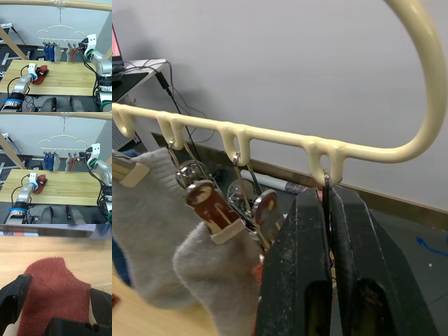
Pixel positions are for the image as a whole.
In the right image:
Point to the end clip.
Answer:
(326,199)

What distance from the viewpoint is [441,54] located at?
0.071 metres

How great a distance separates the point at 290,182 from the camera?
1.305m

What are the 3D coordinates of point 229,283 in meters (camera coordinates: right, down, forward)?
(-0.031, 0.072, 0.174)

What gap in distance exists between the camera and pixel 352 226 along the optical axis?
0.231ft

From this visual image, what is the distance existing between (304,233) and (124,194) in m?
0.187

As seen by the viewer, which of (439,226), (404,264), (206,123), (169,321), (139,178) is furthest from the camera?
(439,226)

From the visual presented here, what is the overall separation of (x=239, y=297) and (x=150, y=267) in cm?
11.7

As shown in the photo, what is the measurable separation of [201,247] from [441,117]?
0.132 metres

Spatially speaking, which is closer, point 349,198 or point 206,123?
point 349,198

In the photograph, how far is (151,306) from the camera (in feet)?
1.095

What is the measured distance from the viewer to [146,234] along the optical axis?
233mm

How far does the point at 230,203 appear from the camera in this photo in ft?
0.528

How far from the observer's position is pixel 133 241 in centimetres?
23.1

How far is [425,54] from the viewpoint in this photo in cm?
7.0

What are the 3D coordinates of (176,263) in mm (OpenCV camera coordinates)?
(-57, 53, 156)

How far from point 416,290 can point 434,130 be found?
0.048 m
